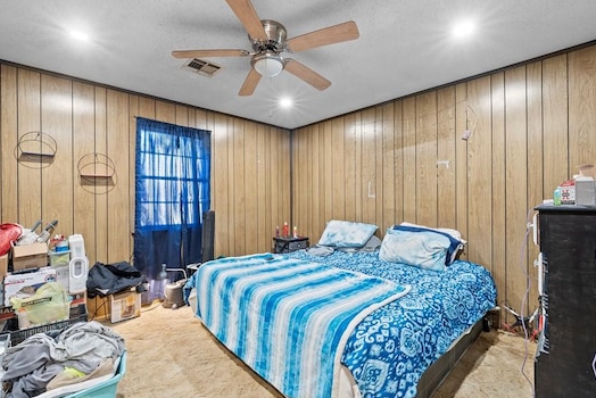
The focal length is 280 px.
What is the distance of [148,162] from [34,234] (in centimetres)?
131

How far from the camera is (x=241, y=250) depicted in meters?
4.36

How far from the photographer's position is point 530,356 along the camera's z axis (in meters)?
2.32

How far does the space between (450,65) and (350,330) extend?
262cm

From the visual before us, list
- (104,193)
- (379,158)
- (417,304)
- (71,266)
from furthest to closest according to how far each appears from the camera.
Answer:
(379,158)
(104,193)
(71,266)
(417,304)

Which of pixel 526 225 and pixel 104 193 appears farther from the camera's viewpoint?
pixel 104 193

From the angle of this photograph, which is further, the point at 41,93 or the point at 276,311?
the point at 41,93

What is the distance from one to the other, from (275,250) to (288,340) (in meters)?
2.67

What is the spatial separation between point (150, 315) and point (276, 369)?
1998 mm

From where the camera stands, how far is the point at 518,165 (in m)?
2.71

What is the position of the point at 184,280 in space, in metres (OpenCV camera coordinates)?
(-1.43, 1.03, 3.54)

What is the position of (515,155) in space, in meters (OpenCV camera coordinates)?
(2.06, -0.41, 2.72)

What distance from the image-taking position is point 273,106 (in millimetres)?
3814

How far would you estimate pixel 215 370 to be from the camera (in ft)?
6.94

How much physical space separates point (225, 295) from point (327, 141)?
2934mm

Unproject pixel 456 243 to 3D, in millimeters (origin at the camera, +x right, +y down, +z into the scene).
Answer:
(1587, 453, 2860)

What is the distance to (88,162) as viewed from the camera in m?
3.05

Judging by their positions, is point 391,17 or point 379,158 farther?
point 379,158

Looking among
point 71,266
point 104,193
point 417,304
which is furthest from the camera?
point 104,193

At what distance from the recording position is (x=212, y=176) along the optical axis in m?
3.99

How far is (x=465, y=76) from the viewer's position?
9.79 ft

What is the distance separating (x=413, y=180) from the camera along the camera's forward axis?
11.3 feet

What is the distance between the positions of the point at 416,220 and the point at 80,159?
383 cm
